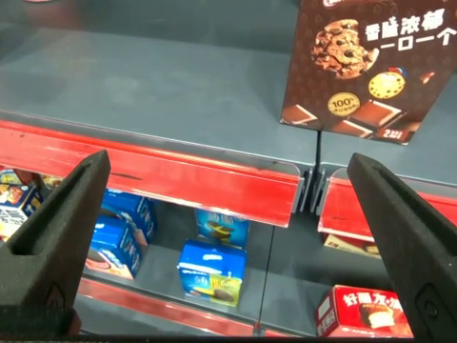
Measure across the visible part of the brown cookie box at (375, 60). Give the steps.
Actual span ≈ 8.8 cm
Edge pixels: (293, 48), (452, 72)
Span in pixels = √((452 - 293)² + (72 - 48)²) = 161 px
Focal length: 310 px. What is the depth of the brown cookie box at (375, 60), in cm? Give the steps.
Depth = focal length × actual span / span in pixels = 310 × 8.8 / 161 = 16.9 cm
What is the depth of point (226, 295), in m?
0.525
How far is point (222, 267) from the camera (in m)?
0.473
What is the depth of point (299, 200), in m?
0.225
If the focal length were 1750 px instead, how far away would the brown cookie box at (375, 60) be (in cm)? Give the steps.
Depth = focal length × actual span / span in pixels = 1750 × 8.8 / 161 = 95.7 cm
